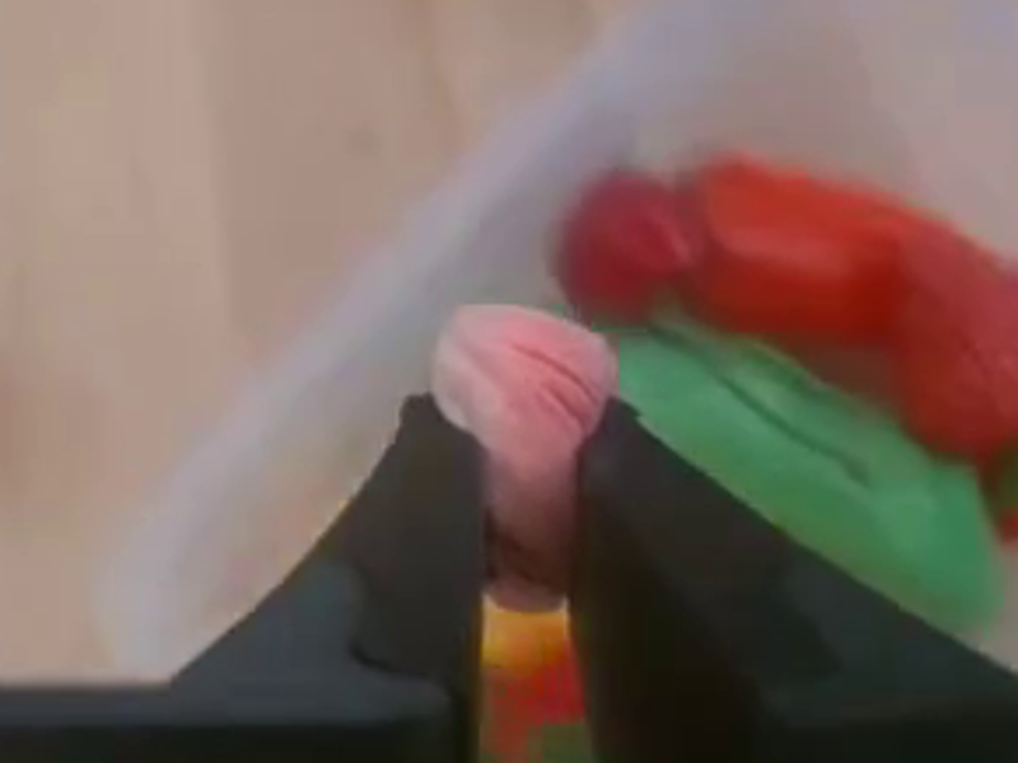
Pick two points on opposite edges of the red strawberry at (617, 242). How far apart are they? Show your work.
Real span: about 2.0 cm
Endpoints: (579, 206), (668, 289)
Apparent span = sqrt((668 - 579)^2 + (289 - 206)^2) = 122 px
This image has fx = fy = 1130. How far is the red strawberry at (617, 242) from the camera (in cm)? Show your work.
Distance = focal length * real span / apparent span = 1130 * 2.0 / 122 = 18.5 cm
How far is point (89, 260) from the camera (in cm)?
22.4
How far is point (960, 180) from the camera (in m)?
0.234
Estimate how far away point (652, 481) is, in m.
0.085
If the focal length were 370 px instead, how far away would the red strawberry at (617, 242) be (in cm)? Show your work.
Distance = focal length * real span / apparent span = 370 * 2.0 / 122 = 6.1 cm
